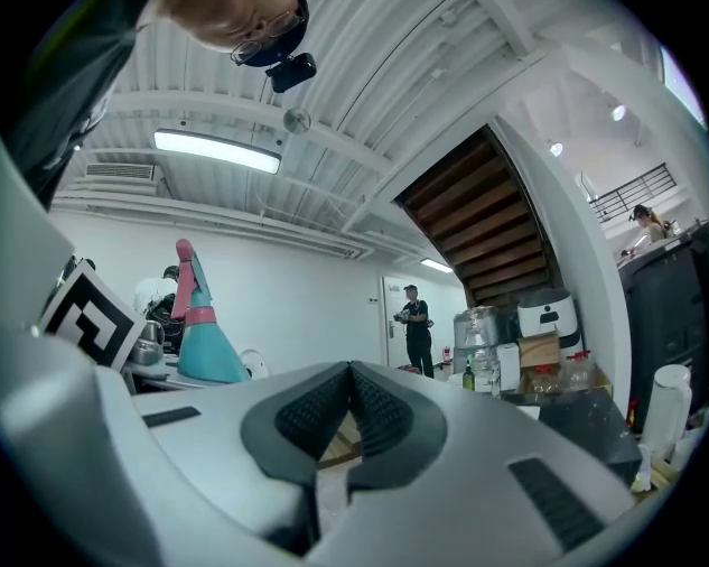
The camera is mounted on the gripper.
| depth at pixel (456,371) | 5.3 ft |
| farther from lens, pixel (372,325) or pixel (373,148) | pixel (372,325) |
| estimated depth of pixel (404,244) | 8.9 ft |
